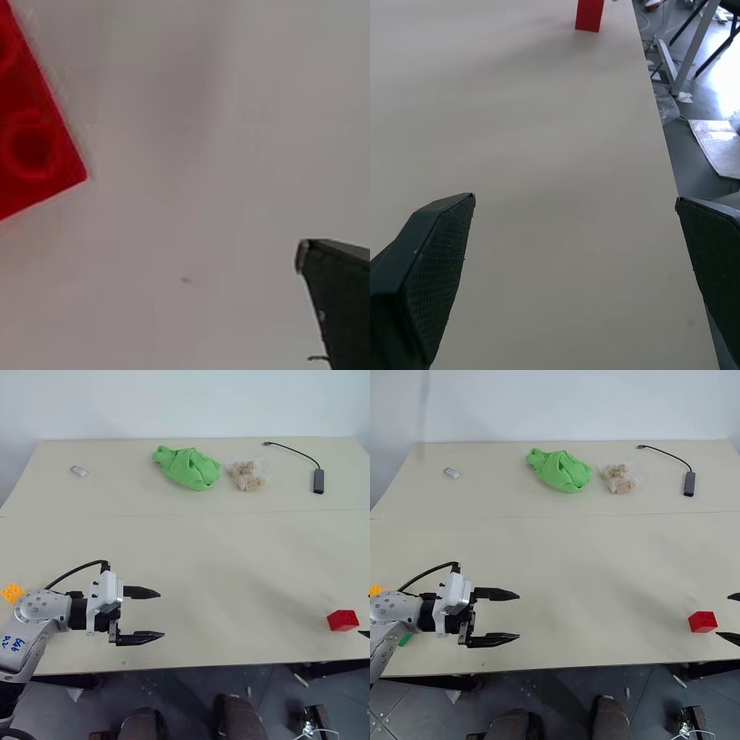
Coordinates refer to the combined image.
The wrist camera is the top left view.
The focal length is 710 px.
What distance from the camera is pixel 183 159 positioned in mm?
157

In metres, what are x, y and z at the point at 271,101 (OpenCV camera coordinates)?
(0.019, -0.019, 0.170)

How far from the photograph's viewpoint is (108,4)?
0.155 metres

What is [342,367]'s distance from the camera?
9.8cm

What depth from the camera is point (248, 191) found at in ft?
0.535

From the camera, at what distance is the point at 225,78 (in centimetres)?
16.6

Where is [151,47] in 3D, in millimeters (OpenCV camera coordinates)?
(-8, -30, 158)

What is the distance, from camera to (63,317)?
138 mm

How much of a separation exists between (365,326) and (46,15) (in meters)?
0.091

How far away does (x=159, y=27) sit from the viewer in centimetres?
16.0

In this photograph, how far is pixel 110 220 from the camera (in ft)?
0.479

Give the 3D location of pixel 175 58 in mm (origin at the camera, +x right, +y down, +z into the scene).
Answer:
(-3, -28, 160)

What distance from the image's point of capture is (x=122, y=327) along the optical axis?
14.4 centimetres
